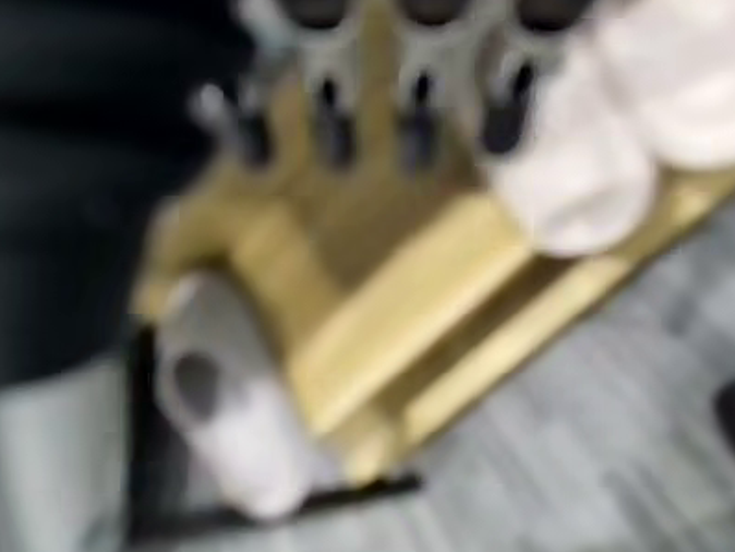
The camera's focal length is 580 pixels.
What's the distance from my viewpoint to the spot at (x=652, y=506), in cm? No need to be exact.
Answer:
The camera is 59cm from the spot at (x=652, y=506).
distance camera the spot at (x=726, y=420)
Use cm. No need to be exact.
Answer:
Around 56cm.
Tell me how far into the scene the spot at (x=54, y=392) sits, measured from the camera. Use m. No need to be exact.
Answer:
It's about 0.17m away.
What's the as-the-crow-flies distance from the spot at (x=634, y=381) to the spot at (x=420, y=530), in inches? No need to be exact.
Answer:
Just about 13in.
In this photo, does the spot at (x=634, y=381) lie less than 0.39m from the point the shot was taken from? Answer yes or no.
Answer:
No
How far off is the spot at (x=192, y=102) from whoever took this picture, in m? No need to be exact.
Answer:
Roughly 0.12m.
